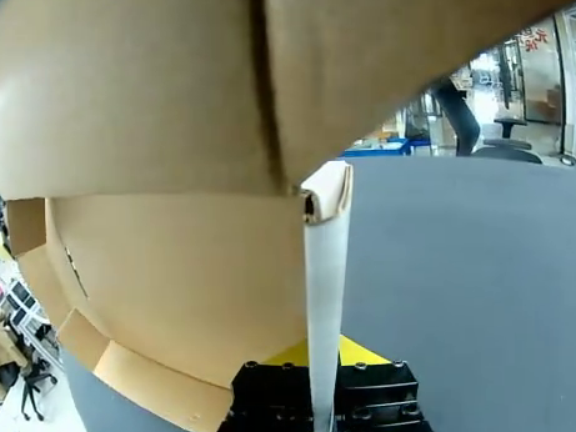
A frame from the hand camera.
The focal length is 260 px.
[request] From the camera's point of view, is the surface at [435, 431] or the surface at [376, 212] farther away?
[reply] The surface at [376, 212].
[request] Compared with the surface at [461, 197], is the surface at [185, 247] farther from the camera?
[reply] No.
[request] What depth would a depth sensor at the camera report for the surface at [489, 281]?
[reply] About 17.9 centimetres.
